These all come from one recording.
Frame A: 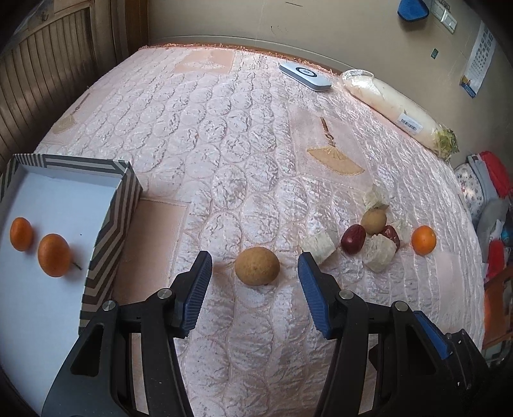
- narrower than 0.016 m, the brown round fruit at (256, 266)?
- nope
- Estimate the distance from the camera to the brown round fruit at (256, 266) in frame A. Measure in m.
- 0.114 m
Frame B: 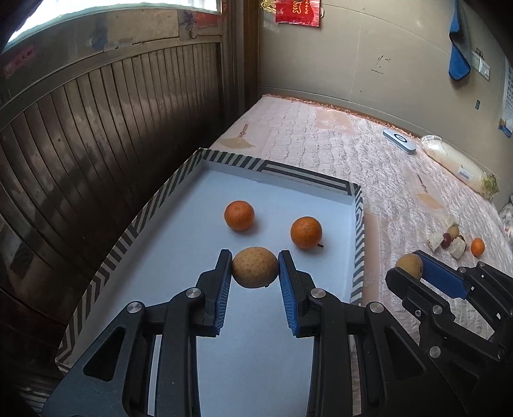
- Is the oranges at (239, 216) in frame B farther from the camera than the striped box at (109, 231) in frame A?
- yep
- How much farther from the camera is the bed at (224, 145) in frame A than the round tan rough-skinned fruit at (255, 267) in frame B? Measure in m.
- 0.078 m
